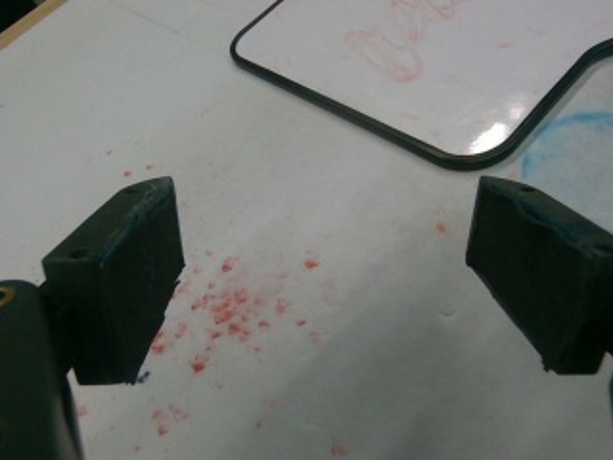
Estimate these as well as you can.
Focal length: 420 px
Query: distance from camera to the spot at (x=424, y=234) (cm)? Round it. Return JSON.
Result: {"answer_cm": 14}
Query: Let me know the depth of the spot at (x=117, y=50). Report lengths in cm. Round it. Return JSON.
Result: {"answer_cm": 27}
Query: i need the depth for the spot at (x=295, y=390)
Report lengths in cm. Round it. Return JSON.
Result: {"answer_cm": 12}
Query: Please report the distance between the lens and the spot at (x=232, y=225). Report lengths in cm. Round it. Return JSON.
Result: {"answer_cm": 16}
Query: Give me the range from the camera to the spot at (x=590, y=154). Report lengths in cm. Round it. Return JSON.
Result: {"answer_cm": 14}
Query: Please report the distance between the lens and the spot at (x=303, y=365). Report lengths in cm. Round it. Return JSON.
Result: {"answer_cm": 13}
Query: Camera distance of the spot at (x=175, y=342) (cm)? Round it. Return JSON.
Result: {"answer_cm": 14}
